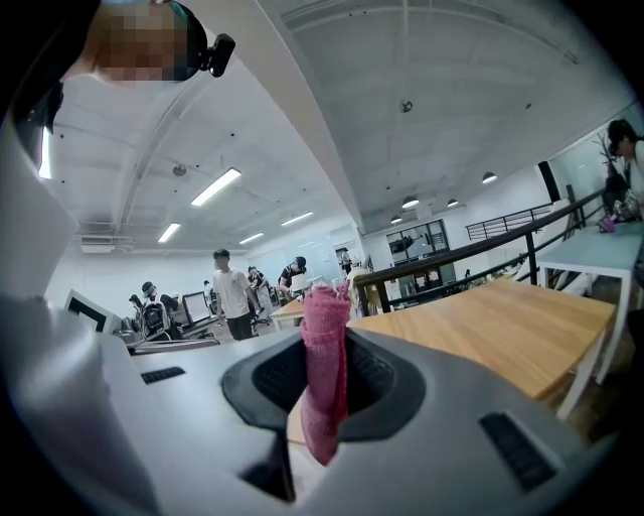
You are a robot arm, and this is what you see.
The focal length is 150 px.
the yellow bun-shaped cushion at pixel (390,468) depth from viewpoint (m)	yellow bun-shaped cushion not found
distance from camera to the surface at (227,162) (m)	2.60
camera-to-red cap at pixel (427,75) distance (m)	red cap not found
the surface at (420,153) / the cloth at pixel (325,373) distance (m)	5.09
